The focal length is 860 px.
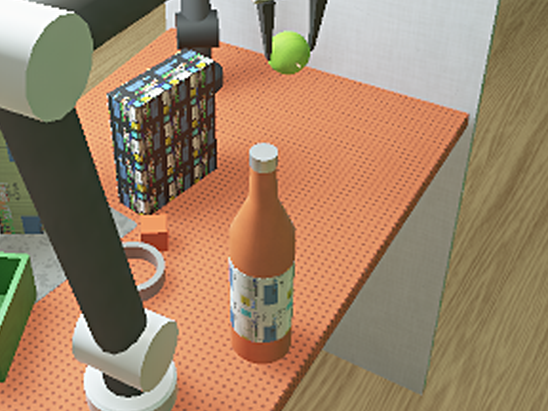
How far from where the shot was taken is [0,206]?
3.951 ft

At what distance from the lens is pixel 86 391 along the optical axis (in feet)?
3.302

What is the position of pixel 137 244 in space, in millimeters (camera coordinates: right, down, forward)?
(-190, 55, 1201)

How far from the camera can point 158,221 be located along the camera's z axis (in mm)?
1218

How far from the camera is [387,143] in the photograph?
4.682ft

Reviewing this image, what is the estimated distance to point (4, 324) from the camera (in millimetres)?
1030

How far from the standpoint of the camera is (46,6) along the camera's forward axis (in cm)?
62.0

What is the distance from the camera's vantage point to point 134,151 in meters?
1.199

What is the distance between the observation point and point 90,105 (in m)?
1.493

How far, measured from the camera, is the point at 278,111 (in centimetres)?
149.0

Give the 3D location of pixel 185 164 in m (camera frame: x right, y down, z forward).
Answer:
(-0.133, -0.061, 1.293)

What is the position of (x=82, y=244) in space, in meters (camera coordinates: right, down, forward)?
(-0.174, 0.036, 0.780)
